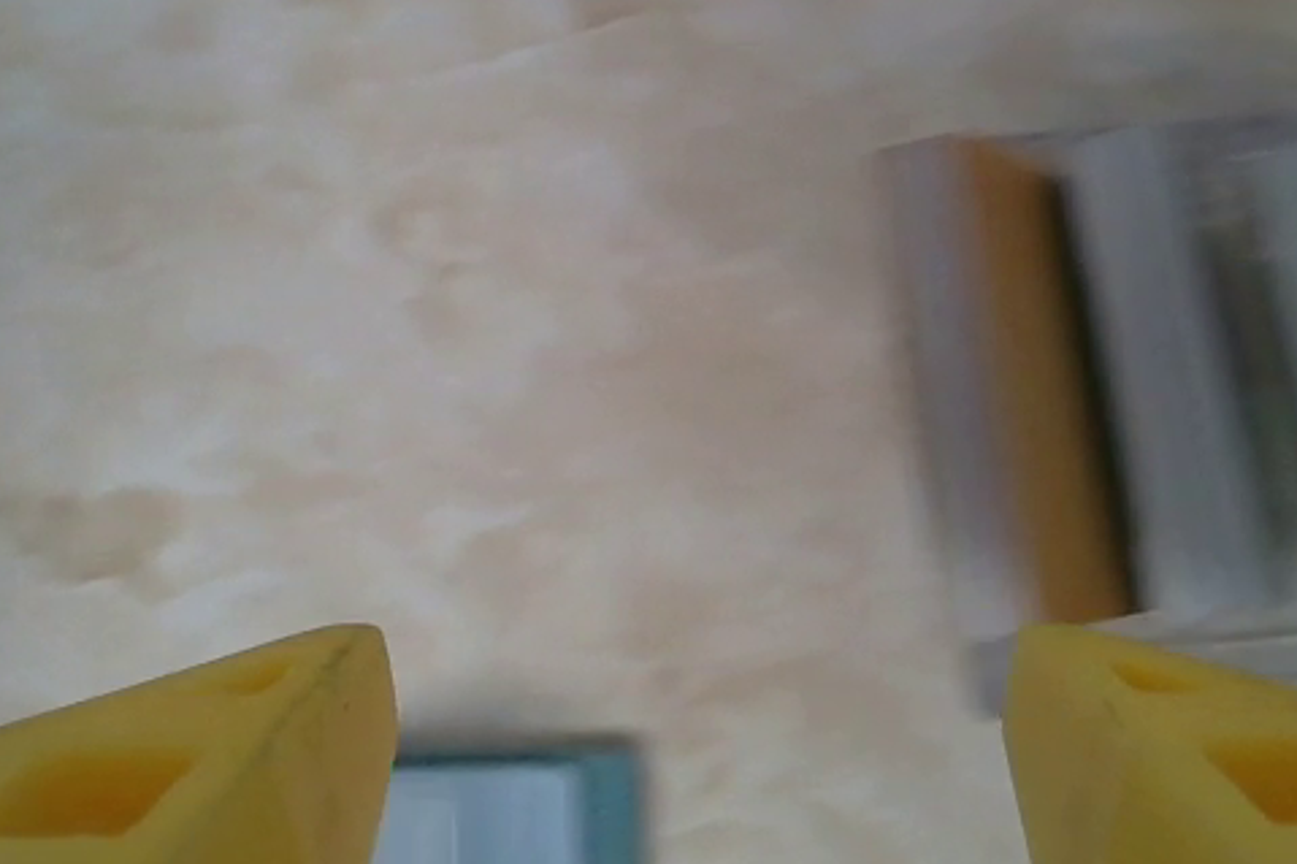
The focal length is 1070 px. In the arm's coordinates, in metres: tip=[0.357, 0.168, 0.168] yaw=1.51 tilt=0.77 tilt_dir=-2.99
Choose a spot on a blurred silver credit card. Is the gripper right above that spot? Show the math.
Blurred silver credit card: pixel (1208, 399)
Where the gripper would land: (834, 633)
Gap right in the picture ≈ 0.069 m
Gap up in the picture ≈ 0.039 m
Picture right, in the arm's axes = (cos(yaw), sin(yaw)) = (cos(1.51), sin(1.51)) = (0.061, 0.998)
Picture up, in the arm's axes = (-sin(yaw), cos(yaw)) = (-0.998, 0.061)
Move = gap right × picture right + gap up × picture up = 0.069 × (0.061, 0.998) + 0.039 × (-0.998, 0.061) = (-0.035, 0.071) m
Target = tip + move = (0.357, 0.168) + (-0.035, 0.071) = (0.322, 0.239) m
Distance to move = √((-0.035)² + 0.071²) = 0.079 m
Lined up (within 0.02 m)? 0.079 ≥ 0.02, so no
